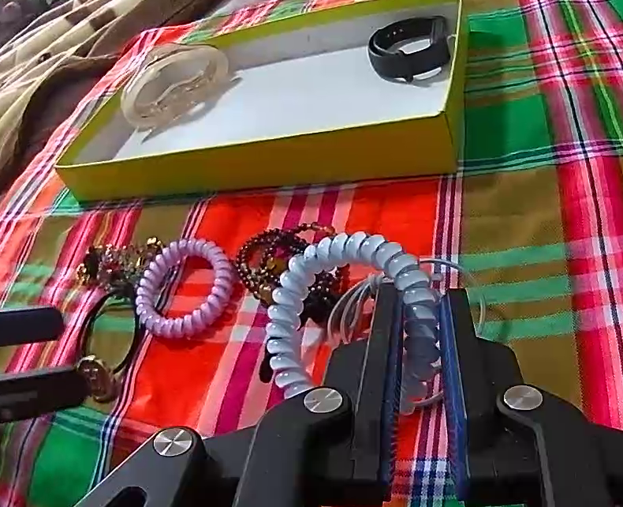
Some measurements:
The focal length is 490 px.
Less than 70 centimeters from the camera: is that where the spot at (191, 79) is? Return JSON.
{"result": true}
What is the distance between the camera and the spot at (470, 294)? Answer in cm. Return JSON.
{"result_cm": 17.5}
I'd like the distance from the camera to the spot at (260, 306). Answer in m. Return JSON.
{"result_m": 0.211}
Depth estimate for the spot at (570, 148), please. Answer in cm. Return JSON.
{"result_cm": 19.4}
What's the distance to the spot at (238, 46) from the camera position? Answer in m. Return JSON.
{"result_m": 0.361}
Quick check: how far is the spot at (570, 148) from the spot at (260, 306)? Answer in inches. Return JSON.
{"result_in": 6.1}
